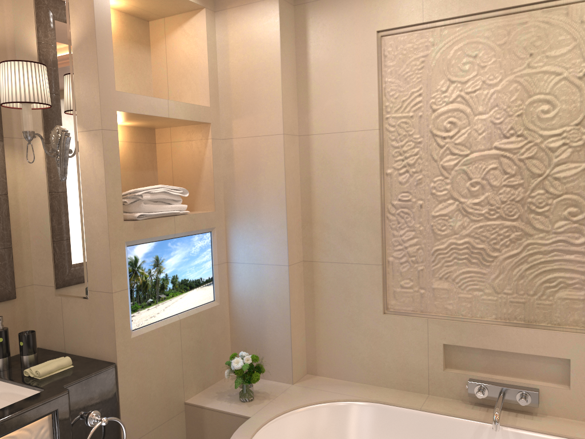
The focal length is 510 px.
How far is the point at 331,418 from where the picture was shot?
7.61 feet

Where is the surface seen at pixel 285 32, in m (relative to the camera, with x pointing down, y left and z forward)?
(-0.90, 0.03, 2.44)

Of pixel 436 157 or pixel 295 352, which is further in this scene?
pixel 295 352

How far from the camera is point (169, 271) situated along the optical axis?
231 centimetres

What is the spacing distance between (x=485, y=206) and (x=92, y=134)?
1.65 meters

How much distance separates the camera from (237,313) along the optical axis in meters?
2.66

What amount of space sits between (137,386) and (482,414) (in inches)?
57.4

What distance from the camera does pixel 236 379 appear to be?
2.34 m

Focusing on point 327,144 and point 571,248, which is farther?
point 327,144

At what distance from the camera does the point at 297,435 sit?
2256 millimetres

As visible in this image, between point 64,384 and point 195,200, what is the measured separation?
111cm

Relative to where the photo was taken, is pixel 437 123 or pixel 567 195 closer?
pixel 567 195

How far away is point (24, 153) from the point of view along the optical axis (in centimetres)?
219

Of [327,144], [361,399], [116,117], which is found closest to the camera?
[116,117]

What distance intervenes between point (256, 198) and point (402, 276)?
808 mm

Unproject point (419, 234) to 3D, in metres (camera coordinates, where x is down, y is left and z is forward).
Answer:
(0.07, -0.58, 2.34)

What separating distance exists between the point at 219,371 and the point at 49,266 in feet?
3.25

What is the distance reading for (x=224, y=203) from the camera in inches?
104

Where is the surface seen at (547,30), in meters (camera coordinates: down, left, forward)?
(-0.75, -1.02, 2.02)

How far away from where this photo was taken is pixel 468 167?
221 centimetres

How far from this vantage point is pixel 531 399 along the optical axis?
2100 millimetres

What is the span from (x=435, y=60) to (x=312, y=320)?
139 centimetres

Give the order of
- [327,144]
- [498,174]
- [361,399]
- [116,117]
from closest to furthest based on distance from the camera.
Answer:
[116,117]
[498,174]
[361,399]
[327,144]
